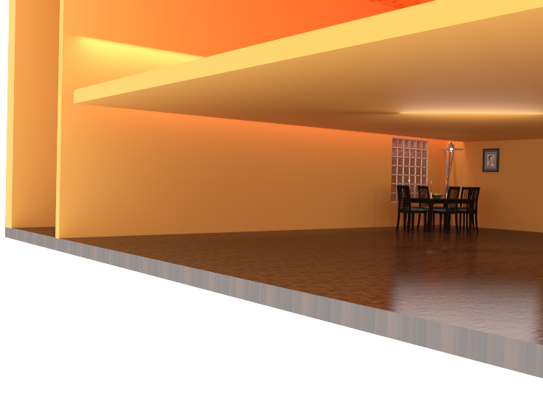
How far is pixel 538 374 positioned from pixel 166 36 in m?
7.58

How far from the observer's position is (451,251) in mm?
7868

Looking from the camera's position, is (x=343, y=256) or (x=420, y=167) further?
(x=420, y=167)

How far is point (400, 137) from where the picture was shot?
12578 millimetres

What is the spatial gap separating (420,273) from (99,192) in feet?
16.0

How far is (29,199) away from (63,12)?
3214 mm

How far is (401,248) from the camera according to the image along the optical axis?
8123 millimetres

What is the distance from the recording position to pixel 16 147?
10258 mm

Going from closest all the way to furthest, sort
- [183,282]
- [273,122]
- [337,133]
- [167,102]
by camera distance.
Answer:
[183,282] → [167,102] → [273,122] → [337,133]

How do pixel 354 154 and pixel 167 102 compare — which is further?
pixel 354 154

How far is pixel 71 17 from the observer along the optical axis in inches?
340

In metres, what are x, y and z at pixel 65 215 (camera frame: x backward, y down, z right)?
(-8.70, 0.16, -2.68)

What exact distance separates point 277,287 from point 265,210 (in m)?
5.72

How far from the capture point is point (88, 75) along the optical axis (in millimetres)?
8814

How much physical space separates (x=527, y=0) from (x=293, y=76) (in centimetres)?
261

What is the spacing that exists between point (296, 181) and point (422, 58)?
6.44 meters

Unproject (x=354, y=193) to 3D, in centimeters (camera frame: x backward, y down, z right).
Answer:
(-1187, -18, 152)

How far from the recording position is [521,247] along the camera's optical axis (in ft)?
28.4

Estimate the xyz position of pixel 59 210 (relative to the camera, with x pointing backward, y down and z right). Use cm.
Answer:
(-865, 9, -274)

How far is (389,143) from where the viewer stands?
12.4 m

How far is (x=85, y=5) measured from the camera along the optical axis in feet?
28.7

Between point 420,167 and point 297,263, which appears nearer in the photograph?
point 297,263

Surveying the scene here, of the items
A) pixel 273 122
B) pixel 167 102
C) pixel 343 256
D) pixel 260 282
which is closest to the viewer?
pixel 260 282
